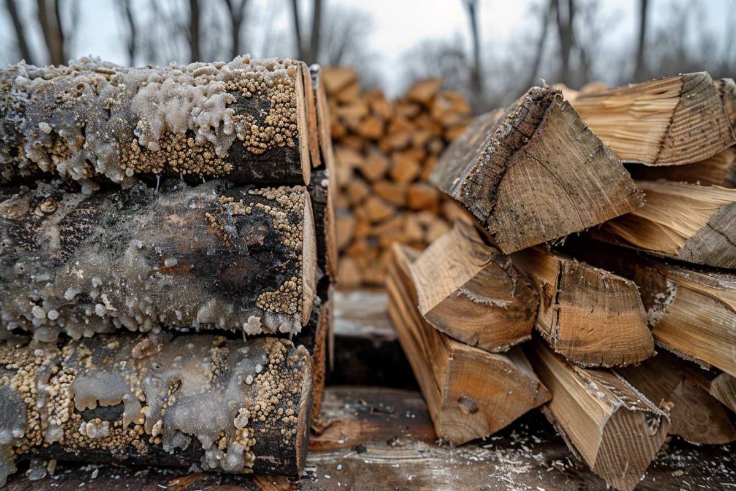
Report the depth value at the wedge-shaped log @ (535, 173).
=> That's 45.1 cm.
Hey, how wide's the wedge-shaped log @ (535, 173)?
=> Close to 14.1 cm.
